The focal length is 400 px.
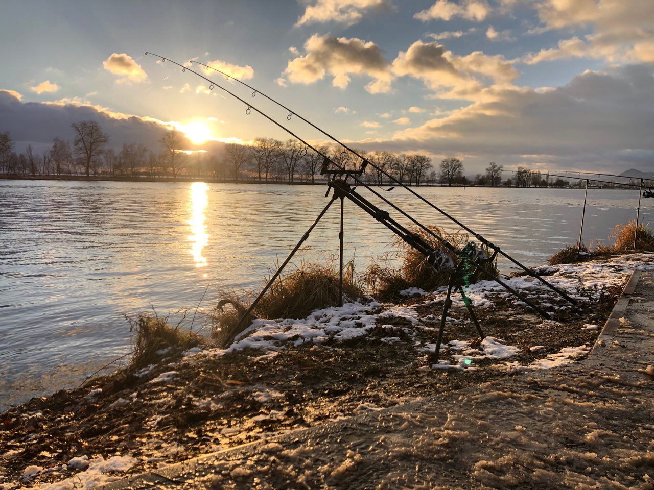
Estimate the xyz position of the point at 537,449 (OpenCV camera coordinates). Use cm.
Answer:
(141, 137, 265)

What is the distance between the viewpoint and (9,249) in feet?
46.1

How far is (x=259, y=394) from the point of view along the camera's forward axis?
3.91m

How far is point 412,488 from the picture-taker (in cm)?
233

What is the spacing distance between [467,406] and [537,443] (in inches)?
24.2

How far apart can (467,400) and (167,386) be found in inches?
121

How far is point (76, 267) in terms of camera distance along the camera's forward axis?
1187cm

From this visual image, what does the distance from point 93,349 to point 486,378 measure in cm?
587

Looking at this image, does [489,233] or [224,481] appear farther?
[489,233]

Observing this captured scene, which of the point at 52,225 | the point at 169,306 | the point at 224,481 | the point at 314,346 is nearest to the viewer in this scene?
the point at 224,481

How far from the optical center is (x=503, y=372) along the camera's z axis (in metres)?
4.03

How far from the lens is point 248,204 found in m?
39.8

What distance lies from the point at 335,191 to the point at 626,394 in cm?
371

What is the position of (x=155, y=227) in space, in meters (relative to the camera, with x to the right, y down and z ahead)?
(-9.13, -0.94, 21.05)

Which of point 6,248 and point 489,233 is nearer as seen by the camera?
point 6,248

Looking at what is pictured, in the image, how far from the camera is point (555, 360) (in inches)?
167

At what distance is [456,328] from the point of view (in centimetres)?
584

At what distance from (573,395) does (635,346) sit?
5.57ft

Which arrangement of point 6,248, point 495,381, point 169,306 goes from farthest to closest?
1. point 6,248
2. point 169,306
3. point 495,381

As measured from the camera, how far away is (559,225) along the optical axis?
26.2 m

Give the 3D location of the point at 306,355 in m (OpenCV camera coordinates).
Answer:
(-0.25, 1.36, 4.88)

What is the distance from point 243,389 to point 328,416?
1.18 metres

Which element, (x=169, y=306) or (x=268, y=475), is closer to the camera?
(x=268, y=475)
